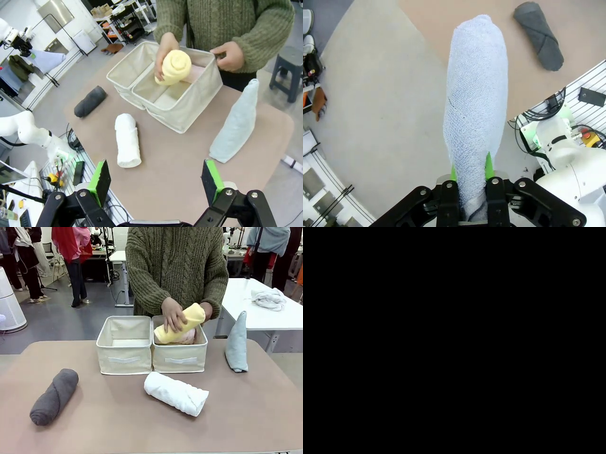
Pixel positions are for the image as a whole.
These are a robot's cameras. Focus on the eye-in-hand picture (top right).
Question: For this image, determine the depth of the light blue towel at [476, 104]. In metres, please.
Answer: Estimated at 0.138 metres.

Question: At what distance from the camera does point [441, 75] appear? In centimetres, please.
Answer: About 145.0 centimetres from the camera.

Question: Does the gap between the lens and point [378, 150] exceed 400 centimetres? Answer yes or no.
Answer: no

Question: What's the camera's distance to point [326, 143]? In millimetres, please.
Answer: It's about 2421 millimetres away.

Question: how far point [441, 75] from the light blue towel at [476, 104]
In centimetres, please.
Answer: Just about 135.9 centimetres.

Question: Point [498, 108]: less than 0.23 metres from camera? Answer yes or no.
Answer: yes

